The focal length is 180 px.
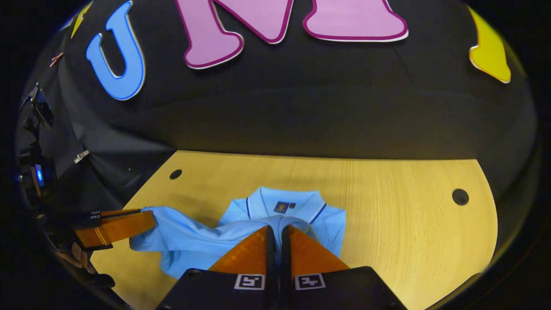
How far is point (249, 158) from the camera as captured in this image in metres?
0.55

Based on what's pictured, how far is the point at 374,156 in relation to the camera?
15.56 inches

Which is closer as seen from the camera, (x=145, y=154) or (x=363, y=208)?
(x=363, y=208)

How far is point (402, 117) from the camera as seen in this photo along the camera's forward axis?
25.8 cm

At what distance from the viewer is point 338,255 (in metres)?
0.25

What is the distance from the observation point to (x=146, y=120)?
46.2 centimetres

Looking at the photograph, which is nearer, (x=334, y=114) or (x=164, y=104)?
(x=334, y=114)

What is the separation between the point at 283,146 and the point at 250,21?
13.19 inches

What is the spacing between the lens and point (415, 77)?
0.18m

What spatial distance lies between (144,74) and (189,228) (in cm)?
36.9

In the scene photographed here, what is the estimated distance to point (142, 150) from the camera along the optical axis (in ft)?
2.16

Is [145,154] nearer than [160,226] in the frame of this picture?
No

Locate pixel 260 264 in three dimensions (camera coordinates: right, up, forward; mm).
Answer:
(-9, -72, 83)

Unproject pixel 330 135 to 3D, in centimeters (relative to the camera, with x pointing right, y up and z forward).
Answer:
(11.7, 4.7, 36.2)

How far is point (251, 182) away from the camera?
463 mm

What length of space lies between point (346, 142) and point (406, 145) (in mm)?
149

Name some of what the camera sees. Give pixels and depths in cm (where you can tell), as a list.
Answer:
- table (407, 233): 23.3 cm
- collar (283, 203): 37.6 cm
- shirt (187, 241)

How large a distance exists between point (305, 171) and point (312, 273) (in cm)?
38.3
